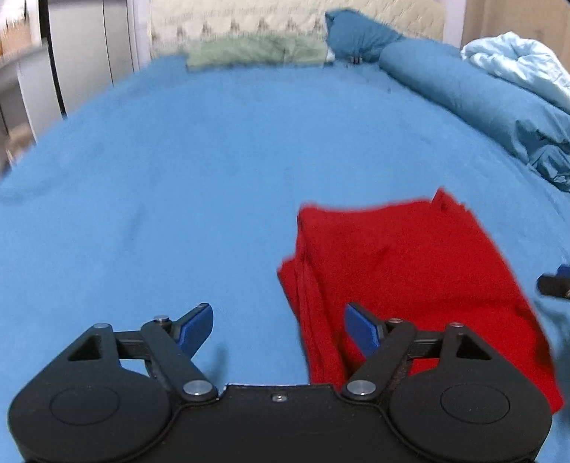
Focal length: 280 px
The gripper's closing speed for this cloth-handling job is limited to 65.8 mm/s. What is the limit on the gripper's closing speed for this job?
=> The gripper's closing speed is limited to 65.8 mm/s.
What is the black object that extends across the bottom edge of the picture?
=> A two-fingered gripper
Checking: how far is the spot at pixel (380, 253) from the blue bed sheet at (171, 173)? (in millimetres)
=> 286 mm.
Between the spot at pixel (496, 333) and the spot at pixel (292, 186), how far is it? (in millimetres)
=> 268 mm.
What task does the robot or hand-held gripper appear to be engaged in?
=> It appears to be handling or folding a piece of cloth on a bed.
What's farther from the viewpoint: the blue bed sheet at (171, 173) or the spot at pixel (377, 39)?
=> The spot at pixel (377, 39).
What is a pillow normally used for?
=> Supporting the head during rest
